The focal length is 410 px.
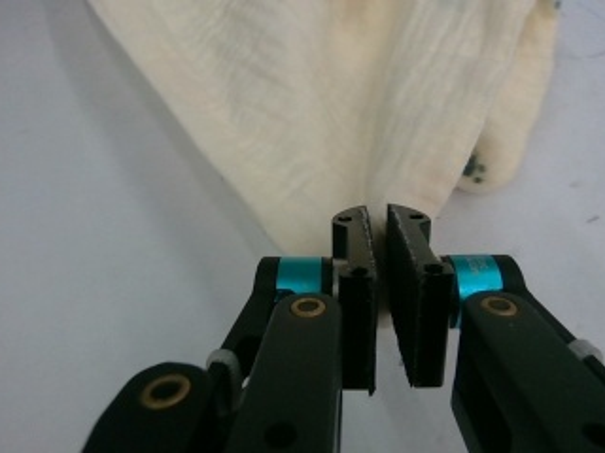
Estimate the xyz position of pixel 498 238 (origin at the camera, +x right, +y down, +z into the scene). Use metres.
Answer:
(0.069, 0.004, 0.140)

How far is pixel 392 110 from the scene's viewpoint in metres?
0.15

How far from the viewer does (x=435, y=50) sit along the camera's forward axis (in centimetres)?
15.4

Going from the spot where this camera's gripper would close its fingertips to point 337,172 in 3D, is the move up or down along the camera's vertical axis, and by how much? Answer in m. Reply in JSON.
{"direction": "up", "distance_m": 0.026}

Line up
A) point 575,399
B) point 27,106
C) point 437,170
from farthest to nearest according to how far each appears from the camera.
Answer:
point 27,106 > point 437,170 > point 575,399

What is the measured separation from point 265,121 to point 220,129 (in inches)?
0.78

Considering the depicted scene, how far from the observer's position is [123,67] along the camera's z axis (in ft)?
0.69

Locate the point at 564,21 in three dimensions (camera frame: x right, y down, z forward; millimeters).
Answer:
(119, -94, 177)

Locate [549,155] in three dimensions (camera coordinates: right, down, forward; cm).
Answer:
(9.5, -2.7, 15.0)

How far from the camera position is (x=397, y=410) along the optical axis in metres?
0.12

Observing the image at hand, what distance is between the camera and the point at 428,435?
0.12 metres

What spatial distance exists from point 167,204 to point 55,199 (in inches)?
2.01

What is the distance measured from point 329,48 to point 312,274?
0.13 meters

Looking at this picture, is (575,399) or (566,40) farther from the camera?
(566,40)

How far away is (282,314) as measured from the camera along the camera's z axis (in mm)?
69

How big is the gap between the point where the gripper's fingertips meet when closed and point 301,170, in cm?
5.4

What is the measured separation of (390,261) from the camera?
9.5 centimetres

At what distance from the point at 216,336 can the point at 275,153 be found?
0.07m

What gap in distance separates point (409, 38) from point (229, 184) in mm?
91

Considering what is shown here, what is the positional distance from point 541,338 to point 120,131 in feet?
0.61

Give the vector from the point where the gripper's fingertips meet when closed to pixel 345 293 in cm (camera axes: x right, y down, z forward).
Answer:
(-1.0, 0.6, -3.5)

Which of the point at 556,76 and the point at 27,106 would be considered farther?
the point at 27,106

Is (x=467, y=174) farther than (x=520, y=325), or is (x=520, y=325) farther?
(x=467, y=174)

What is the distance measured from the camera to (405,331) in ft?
0.27

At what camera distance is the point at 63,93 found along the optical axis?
0.684 feet

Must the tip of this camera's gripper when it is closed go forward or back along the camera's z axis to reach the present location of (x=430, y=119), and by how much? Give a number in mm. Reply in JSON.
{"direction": "forward", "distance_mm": 27}

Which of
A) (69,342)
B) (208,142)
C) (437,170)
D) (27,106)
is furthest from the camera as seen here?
(27,106)
